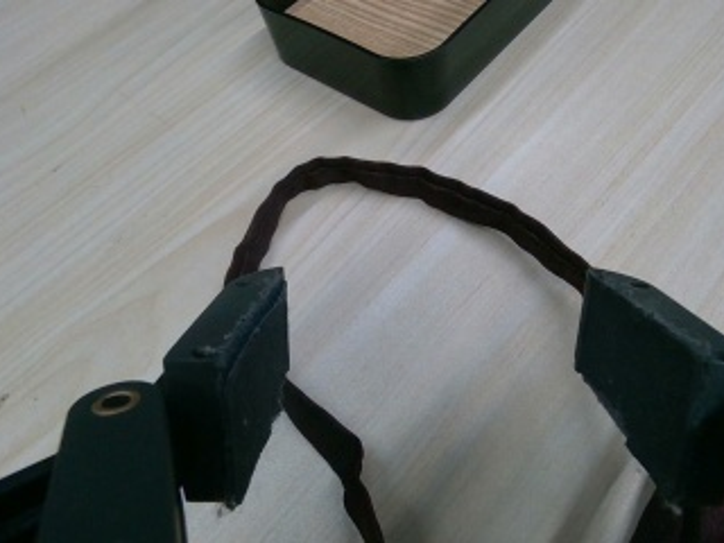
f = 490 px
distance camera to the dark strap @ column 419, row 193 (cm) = 18.2
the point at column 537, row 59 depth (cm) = 20.7
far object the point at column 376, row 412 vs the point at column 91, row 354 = point at column 91, row 354
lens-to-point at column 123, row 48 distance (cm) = 26.1
